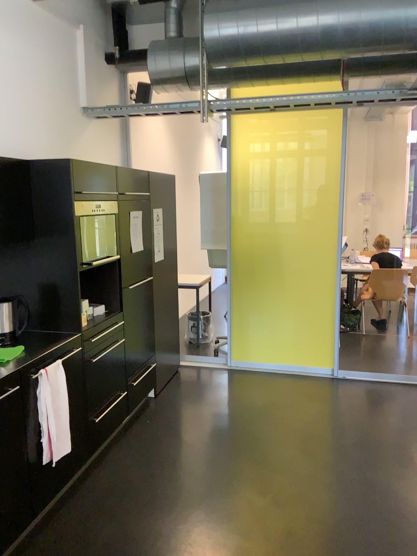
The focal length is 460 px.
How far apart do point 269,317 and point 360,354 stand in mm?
1205

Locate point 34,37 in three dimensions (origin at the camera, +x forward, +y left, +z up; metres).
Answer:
(3.13, 1.18, 1.60)

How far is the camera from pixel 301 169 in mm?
4148

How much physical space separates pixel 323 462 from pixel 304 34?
2.62 meters

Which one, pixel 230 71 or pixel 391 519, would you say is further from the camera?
pixel 230 71

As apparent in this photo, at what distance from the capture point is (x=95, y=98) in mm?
4062

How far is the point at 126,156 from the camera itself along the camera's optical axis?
14.8 ft

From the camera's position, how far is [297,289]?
434cm

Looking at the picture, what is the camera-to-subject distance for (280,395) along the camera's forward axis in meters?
3.88

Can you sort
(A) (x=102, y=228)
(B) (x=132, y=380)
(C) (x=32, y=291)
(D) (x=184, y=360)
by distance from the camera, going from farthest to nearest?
(D) (x=184, y=360)
(B) (x=132, y=380)
(A) (x=102, y=228)
(C) (x=32, y=291)

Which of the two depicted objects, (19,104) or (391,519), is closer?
(391,519)

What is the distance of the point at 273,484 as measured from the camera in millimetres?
2680

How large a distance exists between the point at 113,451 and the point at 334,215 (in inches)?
106

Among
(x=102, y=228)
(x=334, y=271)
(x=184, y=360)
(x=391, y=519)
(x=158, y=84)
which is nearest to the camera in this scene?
(x=391, y=519)

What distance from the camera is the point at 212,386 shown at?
410 centimetres

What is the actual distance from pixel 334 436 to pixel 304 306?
1412 mm

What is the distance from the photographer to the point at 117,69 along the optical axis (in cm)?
431

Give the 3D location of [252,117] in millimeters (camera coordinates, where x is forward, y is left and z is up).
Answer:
(4156, -400, 1394)

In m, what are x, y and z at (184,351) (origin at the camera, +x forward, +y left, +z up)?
(4.61, 0.23, -0.80)

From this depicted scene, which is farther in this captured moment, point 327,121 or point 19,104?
point 327,121

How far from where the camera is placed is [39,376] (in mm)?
2225

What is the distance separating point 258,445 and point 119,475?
3.06 ft

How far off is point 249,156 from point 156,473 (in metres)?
2.80
